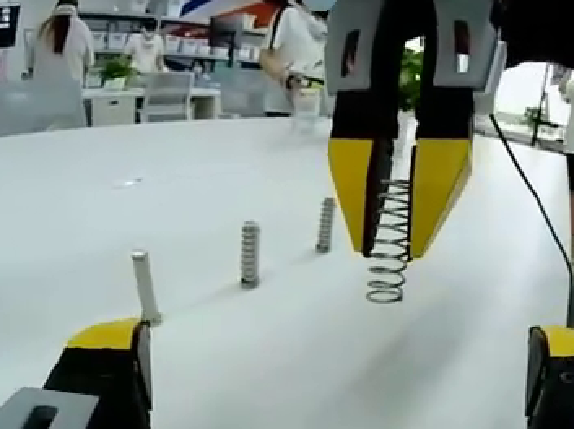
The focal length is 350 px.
Comparing the surface at 314,181 and the surface at 69,62, the more distant object is the surface at 69,62.
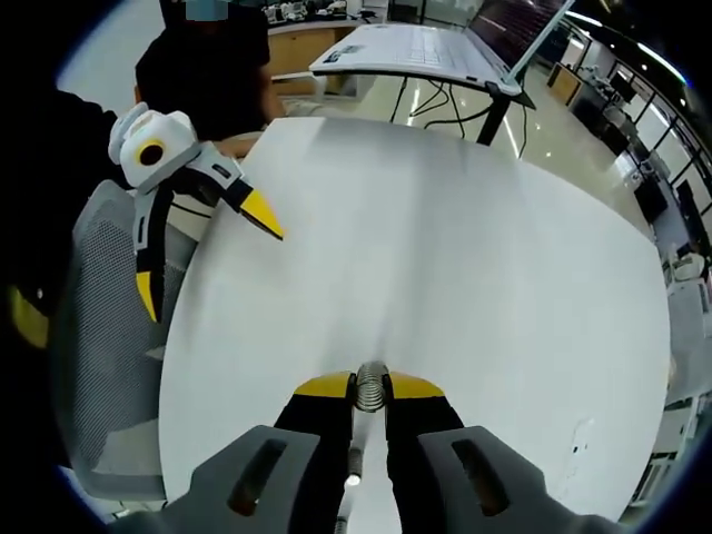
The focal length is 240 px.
Comparing the surface at 530,171 and the surface at 229,427, the more distant object is the surface at 530,171.
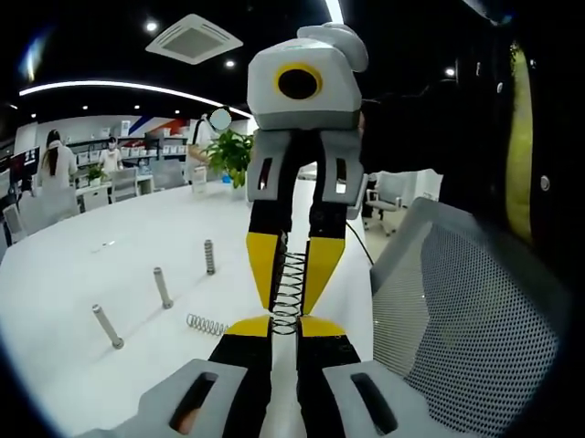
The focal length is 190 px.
Comparing the surface at 413,207 and the surface at 314,245, the more distant object is the surface at 413,207.
